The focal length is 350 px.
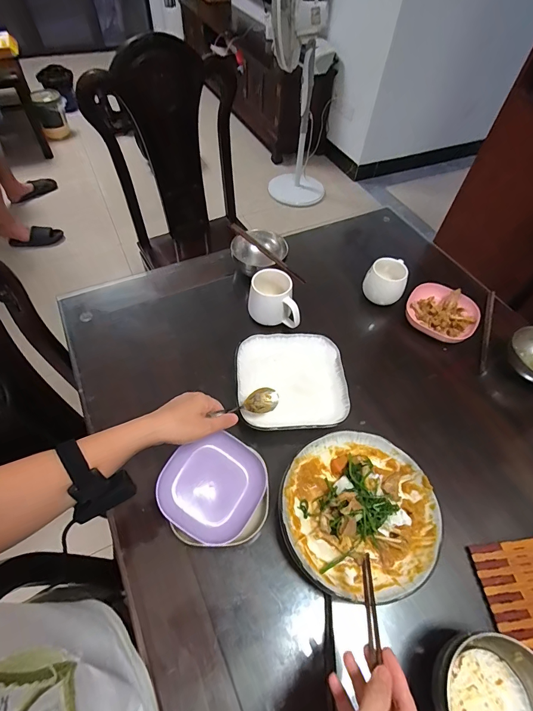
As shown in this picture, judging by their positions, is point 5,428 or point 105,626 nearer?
point 105,626

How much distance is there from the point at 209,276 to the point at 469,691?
80.8 centimetres

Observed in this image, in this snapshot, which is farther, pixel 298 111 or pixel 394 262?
pixel 298 111

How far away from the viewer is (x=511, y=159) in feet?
4.518

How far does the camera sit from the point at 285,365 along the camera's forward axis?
2.220 ft

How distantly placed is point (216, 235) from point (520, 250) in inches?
48.99

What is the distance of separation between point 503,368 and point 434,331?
181 millimetres

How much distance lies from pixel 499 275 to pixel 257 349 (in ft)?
4.158

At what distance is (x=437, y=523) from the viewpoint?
497 mm

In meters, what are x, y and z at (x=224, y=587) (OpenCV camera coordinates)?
(-0.058, 0.318, 0.484)

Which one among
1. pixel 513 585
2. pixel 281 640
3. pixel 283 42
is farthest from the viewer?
pixel 283 42

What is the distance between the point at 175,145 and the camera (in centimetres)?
133.8

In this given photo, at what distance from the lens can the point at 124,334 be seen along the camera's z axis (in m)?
0.713

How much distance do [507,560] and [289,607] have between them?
32.5 cm

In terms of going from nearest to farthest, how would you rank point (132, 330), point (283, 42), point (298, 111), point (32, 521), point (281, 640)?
point (32, 521)
point (281, 640)
point (132, 330)
point (283, 42)
point (298, 111)

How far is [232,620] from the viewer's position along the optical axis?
463 millimetres

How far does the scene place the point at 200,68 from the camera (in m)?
1.139

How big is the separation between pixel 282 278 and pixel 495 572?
1.942 feet

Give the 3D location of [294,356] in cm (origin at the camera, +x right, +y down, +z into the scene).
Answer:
(5.4, 0.2, 68.2)

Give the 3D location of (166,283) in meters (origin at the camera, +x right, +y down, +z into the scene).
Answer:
(-0.228, -0.164, 0.806)

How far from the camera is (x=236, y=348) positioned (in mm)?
666

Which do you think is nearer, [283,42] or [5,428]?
[5,428]

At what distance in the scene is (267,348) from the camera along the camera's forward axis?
691 mm
